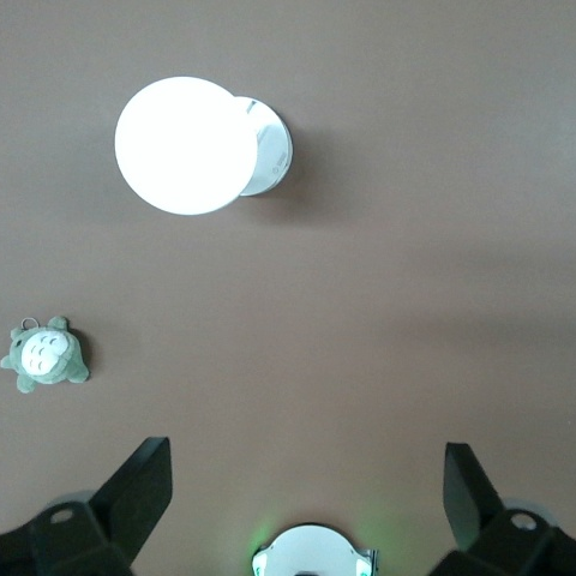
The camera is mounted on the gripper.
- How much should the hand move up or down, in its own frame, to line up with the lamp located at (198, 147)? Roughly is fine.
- 0.16 meters up
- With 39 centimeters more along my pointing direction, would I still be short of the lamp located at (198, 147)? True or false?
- false
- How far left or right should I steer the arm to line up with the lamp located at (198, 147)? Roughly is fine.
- 0.11 meters left
